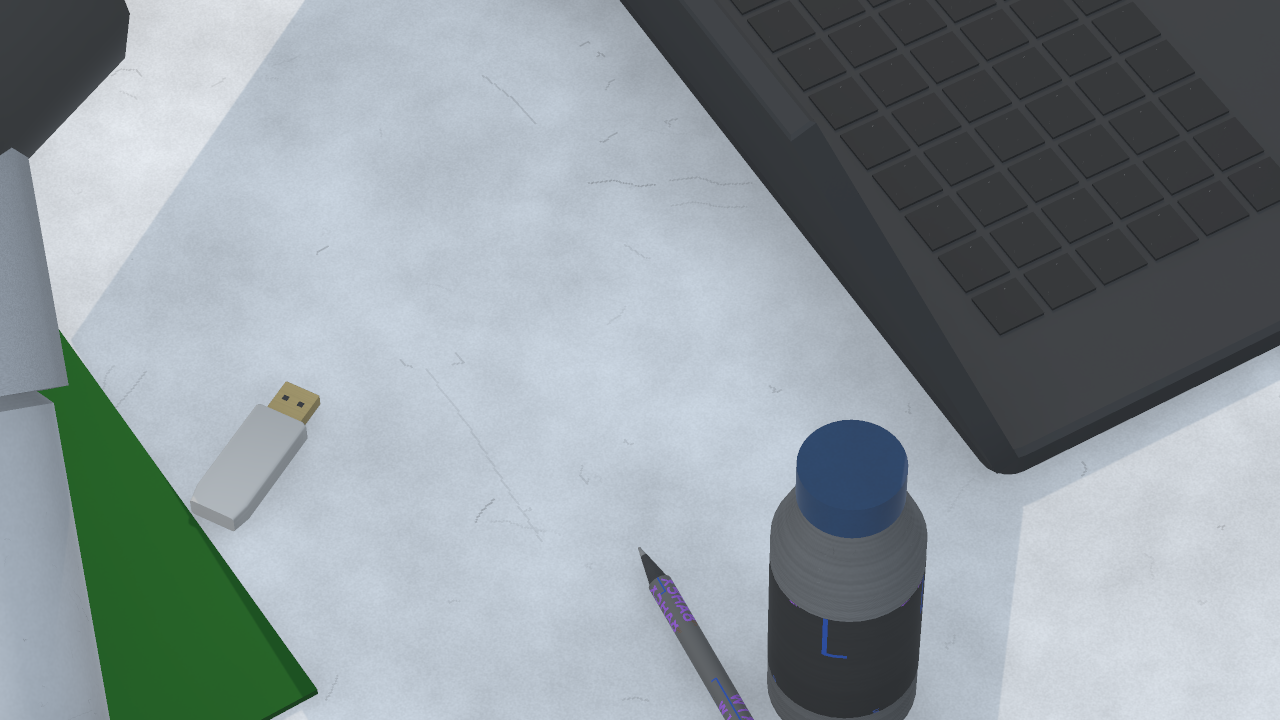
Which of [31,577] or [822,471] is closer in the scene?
[31,577]

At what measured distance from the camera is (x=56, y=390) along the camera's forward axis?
1.26m

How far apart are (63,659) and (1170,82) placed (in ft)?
1.94

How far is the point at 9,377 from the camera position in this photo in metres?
0.81

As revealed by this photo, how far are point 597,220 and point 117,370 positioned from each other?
0.16m

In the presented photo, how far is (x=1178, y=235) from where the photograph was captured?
1.28 m

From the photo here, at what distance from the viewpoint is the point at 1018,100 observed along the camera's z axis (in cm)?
131.3

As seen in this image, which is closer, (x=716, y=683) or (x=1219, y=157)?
(x=716, y=683)

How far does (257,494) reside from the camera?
4.035 ft

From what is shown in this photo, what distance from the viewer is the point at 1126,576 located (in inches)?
47.87

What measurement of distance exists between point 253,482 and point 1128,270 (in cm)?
27.5

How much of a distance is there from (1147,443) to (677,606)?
15.5 cm

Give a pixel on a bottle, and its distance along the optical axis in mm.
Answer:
(846, 580), 1119 mm

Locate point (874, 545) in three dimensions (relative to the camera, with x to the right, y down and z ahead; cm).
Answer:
(6.3, 5.0, 111.5)

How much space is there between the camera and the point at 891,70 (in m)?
1.32

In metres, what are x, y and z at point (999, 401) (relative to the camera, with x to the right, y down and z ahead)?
(0.108, 0.012, 1.241)

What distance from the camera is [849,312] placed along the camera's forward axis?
4.190ft

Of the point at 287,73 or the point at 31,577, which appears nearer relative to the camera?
the point at 31,577
